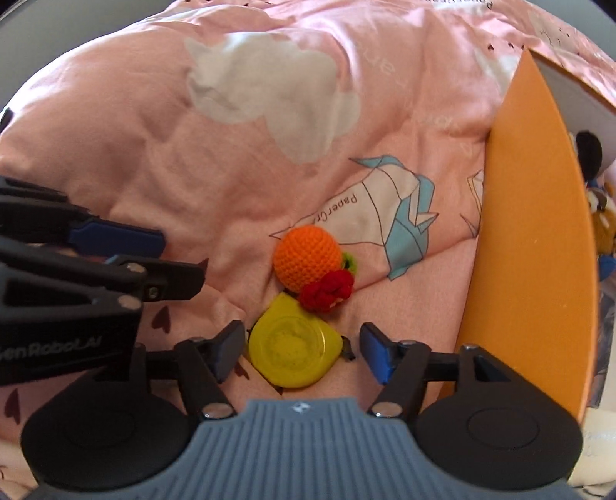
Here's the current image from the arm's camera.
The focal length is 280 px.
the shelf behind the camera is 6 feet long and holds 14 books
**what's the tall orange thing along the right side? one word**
box

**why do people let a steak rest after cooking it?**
resting helps the juices stay in the meat instead of running out when you cut it.

**How much larger is the depth of the spot located at (295, 354) than that of the point at (137, 294)?**
Approx. 0.057 m

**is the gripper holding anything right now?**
it doesn't look like it's gripping anything, though a small yellow-green thing sits between its open fingers.

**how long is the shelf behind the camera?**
6 feet

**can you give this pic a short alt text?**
robot gripper over pink printed fabric

